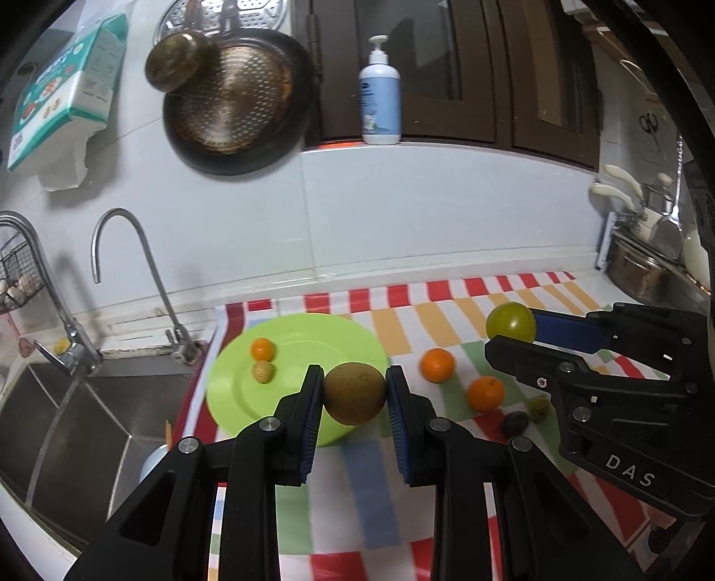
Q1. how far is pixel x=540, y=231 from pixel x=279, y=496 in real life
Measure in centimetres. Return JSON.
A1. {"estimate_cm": 62}

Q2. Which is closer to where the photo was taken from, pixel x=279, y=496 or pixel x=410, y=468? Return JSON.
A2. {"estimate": "pixel x=410, y=468"}

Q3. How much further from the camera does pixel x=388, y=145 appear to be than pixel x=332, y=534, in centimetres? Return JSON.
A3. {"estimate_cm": 19}

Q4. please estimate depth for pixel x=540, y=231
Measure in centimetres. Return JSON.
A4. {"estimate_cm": 46}

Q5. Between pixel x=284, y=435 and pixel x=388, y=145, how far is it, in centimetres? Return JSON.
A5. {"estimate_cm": 40}

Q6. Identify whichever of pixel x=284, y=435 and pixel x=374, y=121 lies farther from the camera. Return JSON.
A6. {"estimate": "pixel x=374, y=121"}

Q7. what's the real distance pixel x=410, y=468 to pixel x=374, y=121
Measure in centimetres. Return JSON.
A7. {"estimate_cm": 41}

